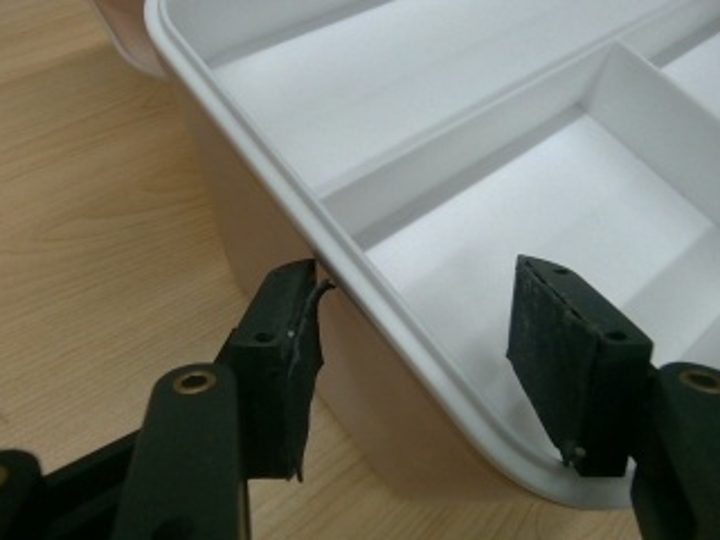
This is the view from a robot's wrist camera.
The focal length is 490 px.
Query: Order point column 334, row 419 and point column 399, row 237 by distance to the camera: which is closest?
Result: point column 399, row 237
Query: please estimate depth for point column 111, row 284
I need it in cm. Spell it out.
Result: twenty-two centimetres
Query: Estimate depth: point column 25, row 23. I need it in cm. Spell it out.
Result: twenty-nine centimetres
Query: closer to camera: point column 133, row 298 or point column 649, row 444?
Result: point column 649, row 444
